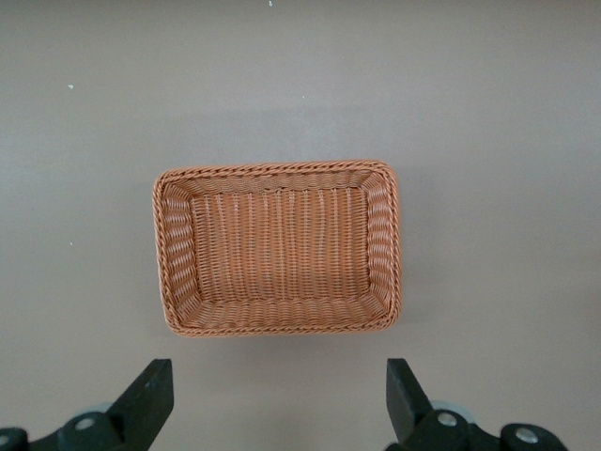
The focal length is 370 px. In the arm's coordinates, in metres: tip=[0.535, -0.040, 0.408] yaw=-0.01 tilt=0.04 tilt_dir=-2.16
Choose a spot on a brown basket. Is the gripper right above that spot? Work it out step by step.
Brown basket: at (269, 248)
Spot straight below the gripper: (303, 237)
Gap right in the picture ≈ -0.052 m
Gap up in the picture ≈ -0.018 m
Picture right, in the arm's axes = (cos(yaw), sin(yaw)) = (cos(-0.01), sin(-0.01)) = (1.000, -0.010)
Picture up, in the arm's axes = (-sin(yaw), cos(yaw)) = (0.010, 1.000)
Move = gap right × picture right + gap up × picture up = -0.052 × (1.000, -0.010) + (-0.018) × (0.010, 1.000) = (-0.052, -0.017) m
New position = tip + move = (0.535, -0.040) + (-0.052, -0.017) = (0.483, -0.057) m
Length of the move = √((-0.052)² + (-0.017)²) = 0.055 m
Lined up (within 0.02 m)? 0.055 ≥ 0.02, so no
